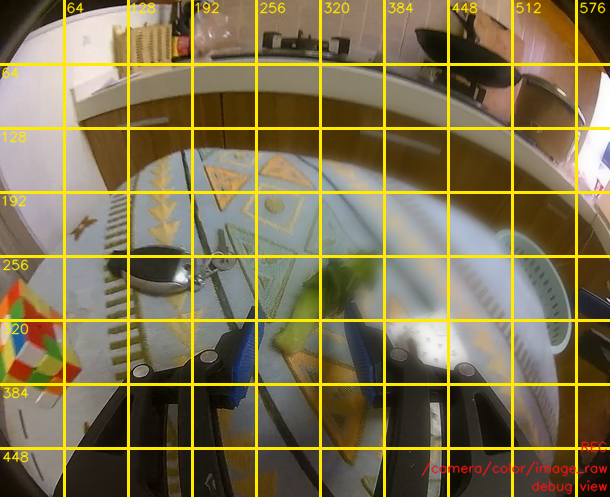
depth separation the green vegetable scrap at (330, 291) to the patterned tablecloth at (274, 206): 5.2 cm
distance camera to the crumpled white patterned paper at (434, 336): 13.3 cm
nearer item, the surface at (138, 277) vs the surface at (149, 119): the surface at (138, 277)
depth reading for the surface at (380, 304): 15.6 cm
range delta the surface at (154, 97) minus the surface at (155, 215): 10.7 cm
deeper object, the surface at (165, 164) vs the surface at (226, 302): the surface at (165, 164)
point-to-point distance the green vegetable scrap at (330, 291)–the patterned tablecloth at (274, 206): 9.1 cm
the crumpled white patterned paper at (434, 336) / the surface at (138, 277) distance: 20.2 cm
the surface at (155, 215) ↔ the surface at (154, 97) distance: 29.7 cm
